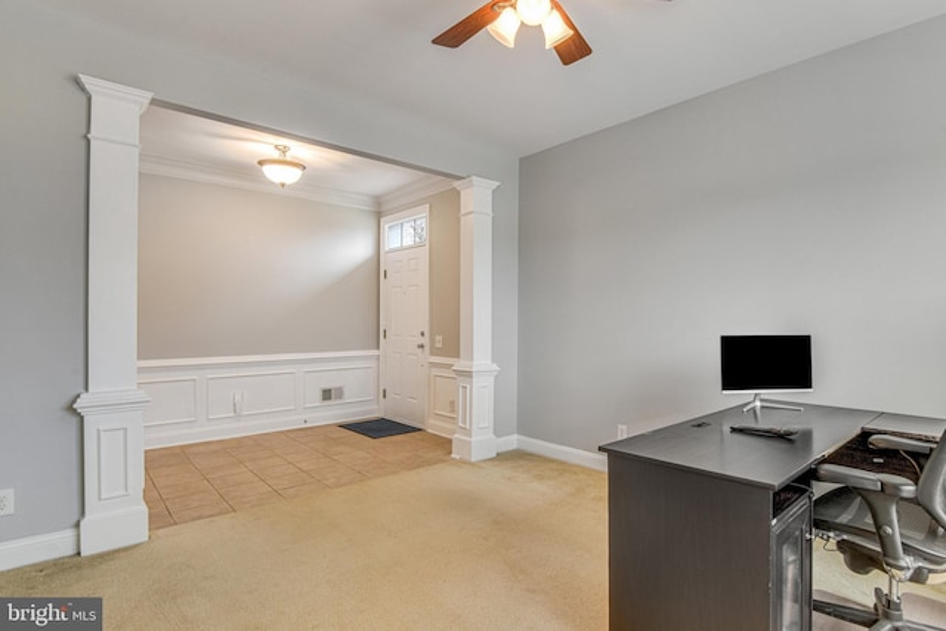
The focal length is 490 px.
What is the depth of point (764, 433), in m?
2.10
